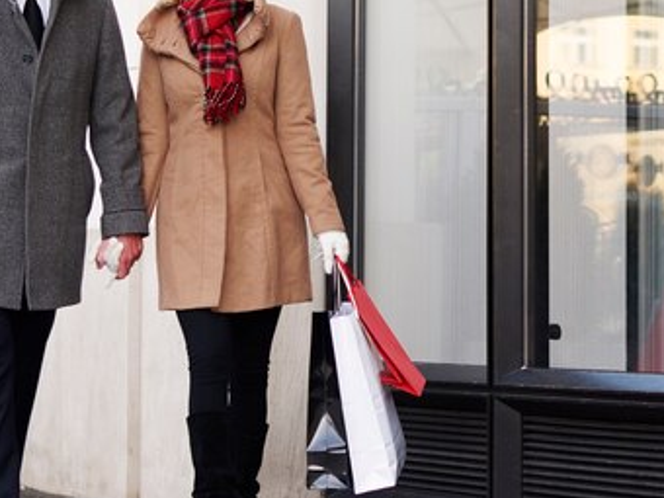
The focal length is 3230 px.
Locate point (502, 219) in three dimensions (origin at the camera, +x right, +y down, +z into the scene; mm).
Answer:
(513, -88, 9692)

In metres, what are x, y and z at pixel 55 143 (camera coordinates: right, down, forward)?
(-0.71, -0.27, 8.25)

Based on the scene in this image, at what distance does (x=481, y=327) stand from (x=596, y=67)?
3.20 feet

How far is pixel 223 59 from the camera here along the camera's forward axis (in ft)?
27.4

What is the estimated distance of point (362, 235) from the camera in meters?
10.6

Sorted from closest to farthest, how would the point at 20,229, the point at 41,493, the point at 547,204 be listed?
the point at 20,229 < the point at 547,204 < the point at 41,493

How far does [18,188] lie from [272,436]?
244 cm

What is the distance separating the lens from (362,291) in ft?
27.5

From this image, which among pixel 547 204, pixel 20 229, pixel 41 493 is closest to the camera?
pixel 20 229

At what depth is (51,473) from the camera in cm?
1171

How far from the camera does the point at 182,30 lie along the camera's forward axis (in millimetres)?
8531

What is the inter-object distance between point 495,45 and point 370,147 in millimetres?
1007

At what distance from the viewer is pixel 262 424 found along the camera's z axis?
859 centimetres

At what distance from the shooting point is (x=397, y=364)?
8.18 m

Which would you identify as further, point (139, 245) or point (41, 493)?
point (41, 493)

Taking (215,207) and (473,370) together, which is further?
(473,370)

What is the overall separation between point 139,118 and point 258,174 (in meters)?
0.36

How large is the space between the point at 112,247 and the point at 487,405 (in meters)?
1.73

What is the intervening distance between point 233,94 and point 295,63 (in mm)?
351

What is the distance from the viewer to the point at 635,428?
29.4ft

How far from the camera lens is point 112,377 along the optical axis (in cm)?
1112

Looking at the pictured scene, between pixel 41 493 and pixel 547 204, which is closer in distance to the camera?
pixel 547 204

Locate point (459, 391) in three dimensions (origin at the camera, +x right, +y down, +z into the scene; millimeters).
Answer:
(390, 435, 9859)
